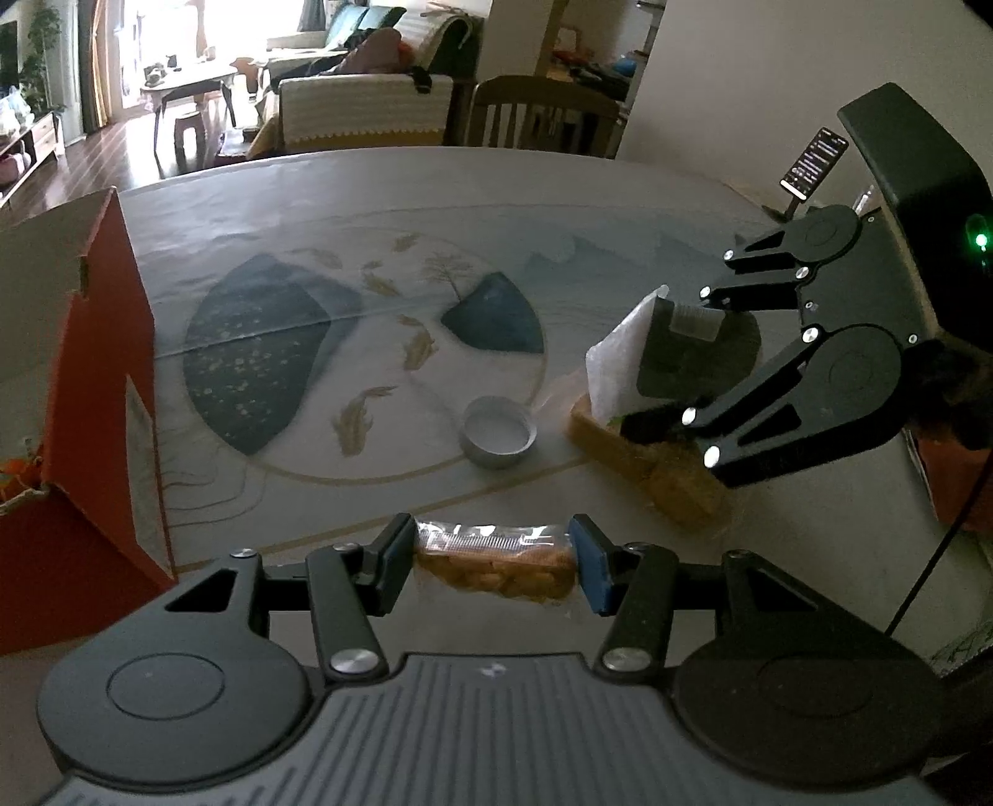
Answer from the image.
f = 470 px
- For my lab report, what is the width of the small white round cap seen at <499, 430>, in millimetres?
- Roughly 40 millimetres.
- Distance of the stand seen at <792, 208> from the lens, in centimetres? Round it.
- 67 centimetres, roughly.
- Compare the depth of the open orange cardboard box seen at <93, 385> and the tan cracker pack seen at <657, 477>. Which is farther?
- It would be the tan cracker pack.
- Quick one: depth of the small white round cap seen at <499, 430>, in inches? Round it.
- Somewhere near 10 inches.
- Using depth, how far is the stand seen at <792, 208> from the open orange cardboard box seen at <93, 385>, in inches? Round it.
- ~38 inches
